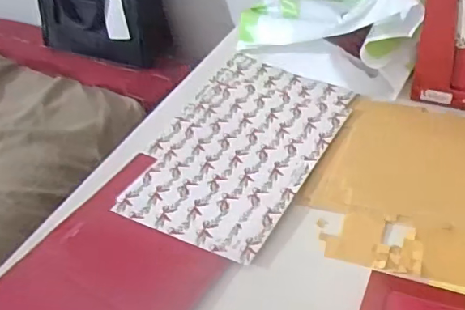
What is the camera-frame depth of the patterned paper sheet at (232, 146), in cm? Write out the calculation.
Opposite edges: (287, 72), (176, 238)
Actual size across the line of sight ≈ 23.7 cm
Apparent size = √((287 − 176)² + (238 − 72)²) = 200 px
Focal length ≈ 500 px
Depth = focal length × actual size ÷ apparent size = 500 × 23.7 ÷ 200 = 59.2 cm
